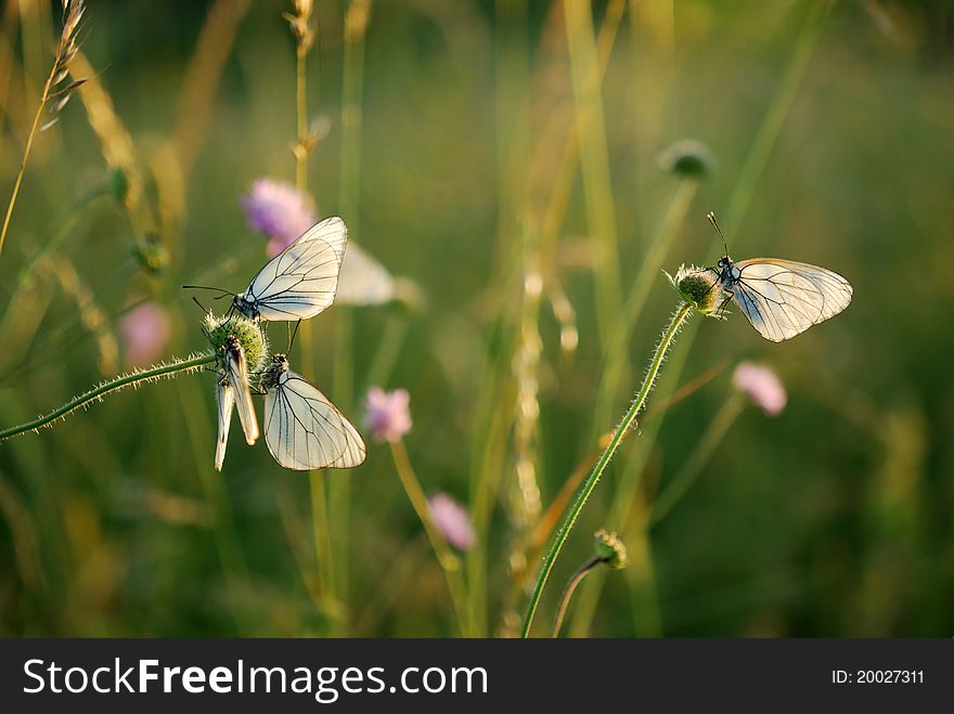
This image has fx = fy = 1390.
The width of the small purple flower at (278,212) is 2.3 cm.
The physical width of the green flower bud at (244,338) comes out to 1.5 cm.
Of the green flower bud at (244,338) and the small purple flower at (278,212), the camera is farther from the small purple flower.
